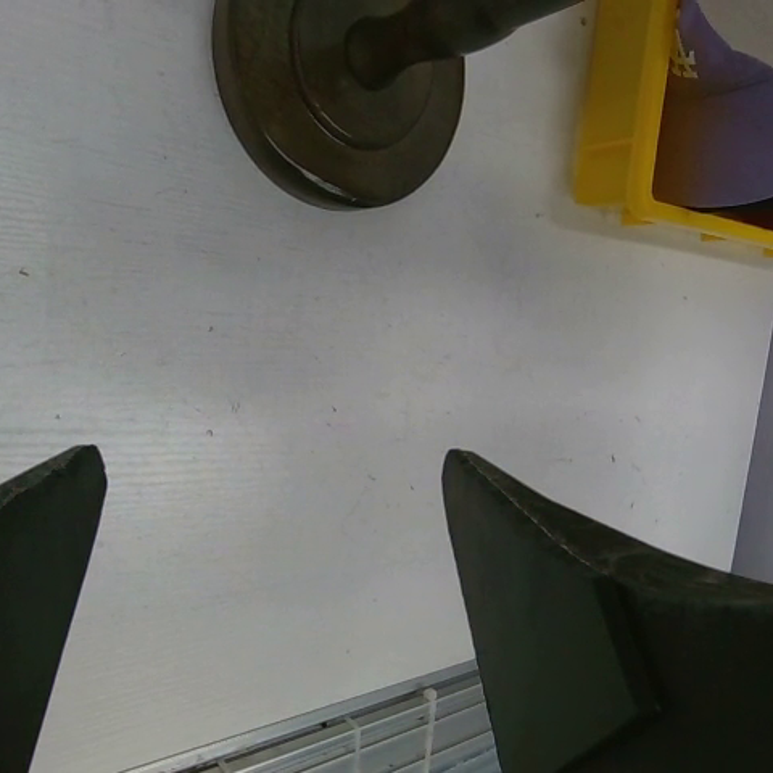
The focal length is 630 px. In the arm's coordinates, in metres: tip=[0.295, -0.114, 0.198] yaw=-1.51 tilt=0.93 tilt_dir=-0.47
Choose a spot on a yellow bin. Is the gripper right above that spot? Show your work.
Yellow bin: at (612, 129)
Spot straight below the gripper: (72, 388)
Error right in the image ≈ 0.355 m
Error up in the image ≈ 0.164 m
Image right, in the arm's axes = (cos(yaw), sin(yaw)) = (cos(-1.51), sin(-1.51)) = (0.061, -0.998)
Image up, in the arm's axes = (-sin(yaw), cos(yaw)) = (0.998, 0.061)
Move = error right × image right + error up × image up = 0.355 × (0.061, -0.998) + 0.164 × (0.998, 0.061) = (0.185, -0.344) m
New position = tip + move = (0.295, -0.114) + (0.185, -0.344) = (0.480, -0.458) m
Length of the move = √(0.185² + (-0.344)²) = 0.391 m
Lined up (within 0.02 m)? 0.391 ≥ 0.02, so no
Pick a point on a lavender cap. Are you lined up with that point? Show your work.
Lavender cap: at (741, 113)
Spot straight below the gripper: (72, 388)
Error right in the image ≈ 0.389 m
Error up in the image ≈ 0.164 m
Image right, in the arm's axes = (cos(yaw), sin(yaw)) = (cos(-1.51), sin(-1.51)) = (0.061, -0.998)
Image up, in the arm's axes = (-sin(yaw), cos(yaw)) = (0.998, 0.061)
Move = error right × image right + error up × image up = 0.389 × (0.061, -0.998) + 0.164 × (0.998, 0.061) = (0.187, -0.378) m
New position = tip + move = (0.295, -0.114) + (0.187, -0.378) = (0.482, -0.492) m
Length of the move = √(0.187² + (-0.378)²) = 0.422 m
Lined up (within 0.02 m)? 0.422 ≥ 0.02, so no
